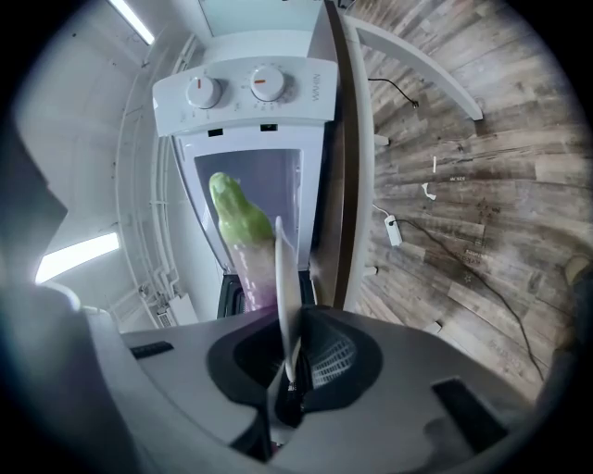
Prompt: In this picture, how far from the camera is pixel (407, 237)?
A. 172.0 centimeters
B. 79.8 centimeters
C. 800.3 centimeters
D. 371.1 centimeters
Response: B

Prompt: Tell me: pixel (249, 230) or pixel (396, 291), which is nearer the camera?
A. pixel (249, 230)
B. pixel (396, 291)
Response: A

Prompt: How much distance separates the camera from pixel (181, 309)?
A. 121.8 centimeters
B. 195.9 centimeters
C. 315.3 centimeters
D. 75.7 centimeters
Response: B

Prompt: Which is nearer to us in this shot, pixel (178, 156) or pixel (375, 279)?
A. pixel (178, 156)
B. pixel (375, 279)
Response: A

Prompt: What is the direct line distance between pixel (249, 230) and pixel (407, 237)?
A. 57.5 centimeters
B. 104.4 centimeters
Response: B

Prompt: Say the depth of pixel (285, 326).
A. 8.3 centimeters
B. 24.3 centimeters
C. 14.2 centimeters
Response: A

